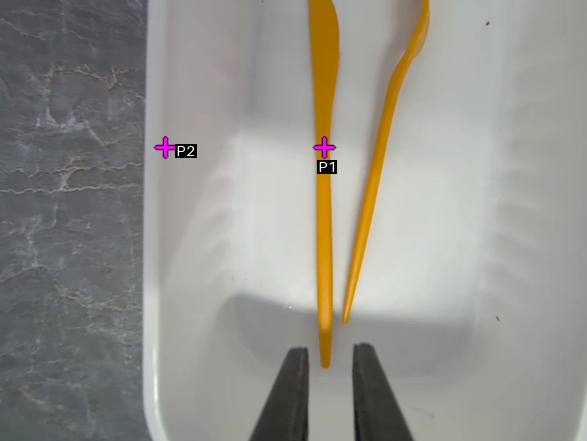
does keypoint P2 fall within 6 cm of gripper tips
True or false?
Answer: false
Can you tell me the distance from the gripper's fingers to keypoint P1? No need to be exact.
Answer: roughly 10 cm
